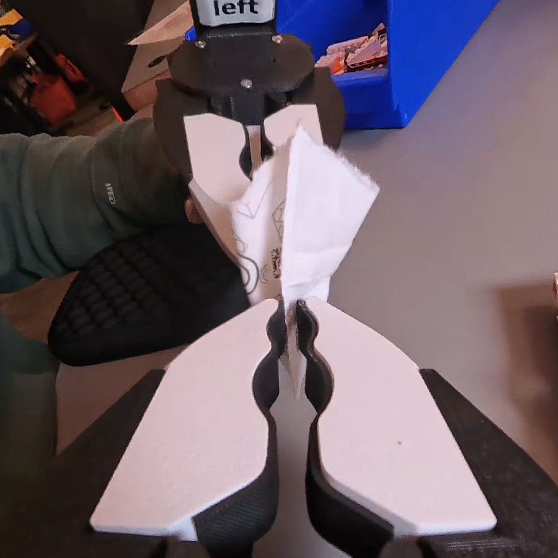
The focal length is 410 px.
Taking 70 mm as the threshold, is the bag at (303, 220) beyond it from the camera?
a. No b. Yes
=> b
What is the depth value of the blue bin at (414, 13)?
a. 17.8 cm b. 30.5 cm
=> b
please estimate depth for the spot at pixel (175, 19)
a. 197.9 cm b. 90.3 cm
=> b
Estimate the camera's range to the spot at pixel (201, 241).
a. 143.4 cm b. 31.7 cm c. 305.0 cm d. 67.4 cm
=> b
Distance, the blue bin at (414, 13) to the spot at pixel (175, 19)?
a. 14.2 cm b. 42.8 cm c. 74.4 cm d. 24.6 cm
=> c
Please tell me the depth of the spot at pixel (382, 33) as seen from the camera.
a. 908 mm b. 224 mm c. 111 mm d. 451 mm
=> d
